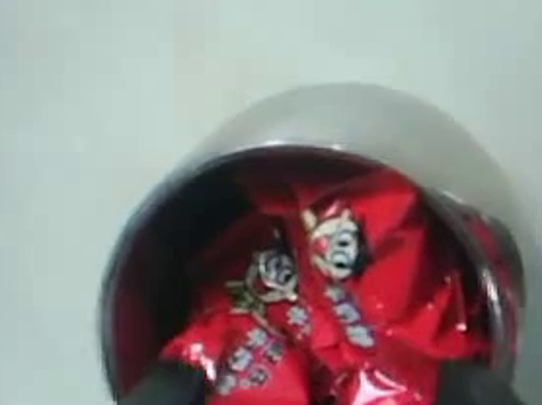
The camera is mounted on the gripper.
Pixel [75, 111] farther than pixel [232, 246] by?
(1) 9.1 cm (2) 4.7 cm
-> (2)
